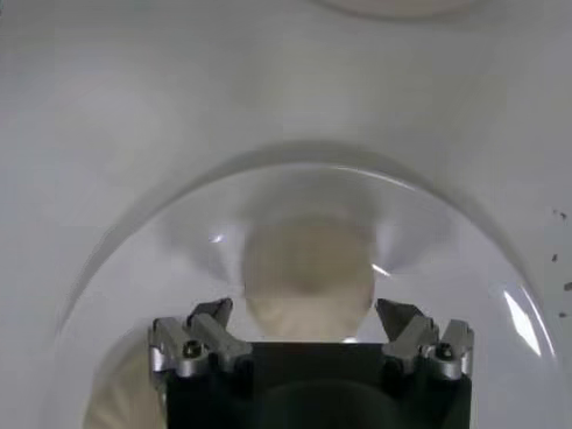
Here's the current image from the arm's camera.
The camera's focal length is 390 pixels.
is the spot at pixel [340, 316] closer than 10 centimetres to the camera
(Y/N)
N
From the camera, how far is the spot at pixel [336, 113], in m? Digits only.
0.274
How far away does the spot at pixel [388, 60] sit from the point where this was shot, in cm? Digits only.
28.1
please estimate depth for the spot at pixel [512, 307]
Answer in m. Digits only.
0.245
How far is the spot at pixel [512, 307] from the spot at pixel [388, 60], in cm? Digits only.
18.9
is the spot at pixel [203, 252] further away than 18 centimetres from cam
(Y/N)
Y
